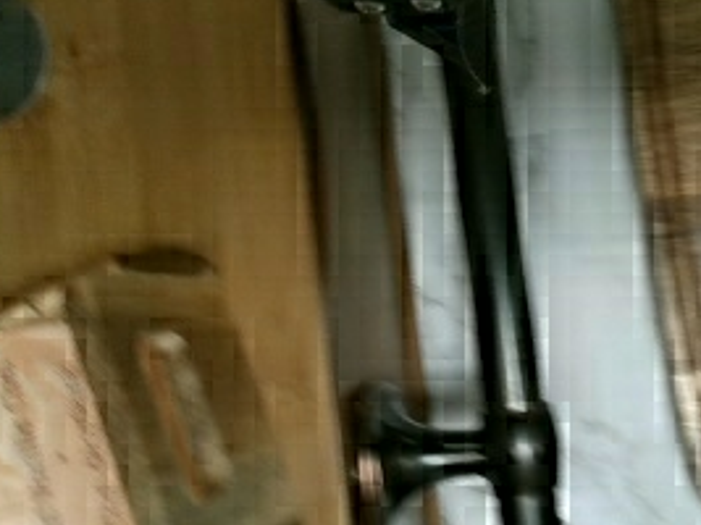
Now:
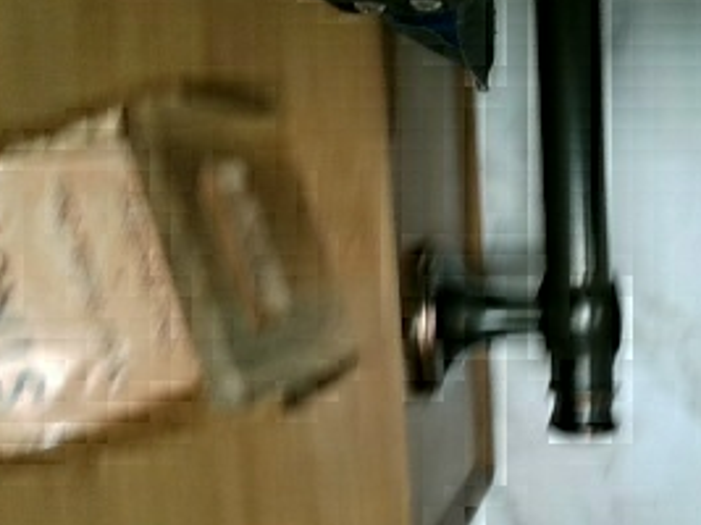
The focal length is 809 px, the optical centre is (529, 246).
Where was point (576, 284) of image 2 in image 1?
[513, 411]
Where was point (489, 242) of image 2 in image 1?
[428, 368]
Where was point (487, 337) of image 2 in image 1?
[424, 473]
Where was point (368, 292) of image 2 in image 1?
[303, 442]
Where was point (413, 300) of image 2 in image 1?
[355, 449]
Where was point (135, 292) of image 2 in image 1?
[75, 467]
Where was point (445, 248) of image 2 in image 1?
[380, 388]
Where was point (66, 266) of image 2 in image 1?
[5, 443]
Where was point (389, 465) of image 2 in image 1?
out of view
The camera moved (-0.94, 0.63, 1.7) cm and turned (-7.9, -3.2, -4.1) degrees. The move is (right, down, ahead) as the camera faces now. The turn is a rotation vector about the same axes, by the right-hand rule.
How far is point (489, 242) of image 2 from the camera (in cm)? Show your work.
In image 1: (428, 368)
Lens distortion: small
Corrected for the turn = (428, 368) rotated by (7.9, 3.2, 4.1) degrees = (470, 249)
Disparity in x = 470 − 489 = -19 px
Pixels from centre = 470 − 529 = -59 px
Depth = (focal length × move right − pixels from centre × move ahead) / disparity = (809 × (-0.94) − (-59) × 1.7) / (-19) = (-760.46 − (-100.3)) / (-19) = -660.16 / (-19) = 34.7 cm
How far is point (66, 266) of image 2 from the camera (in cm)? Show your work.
In image 1: (5, 443)
Lens distortion: small
Corrected for the turn = (5, 443) rotated by (7.9, 3.2, 4.1) degrees = (68, 289)
Disparity in y = 289 − 266 = 23 px
Pixels from centre = 289 − 246 = 43 px
Depth = (focal length × move down − pixels from centre × move ahead) / disparity = (809 × 0.63 − 43 × 1.7) / 23 = (509.67 − 73.1) / 23 = 436.57 / 23 = 19.0 cm
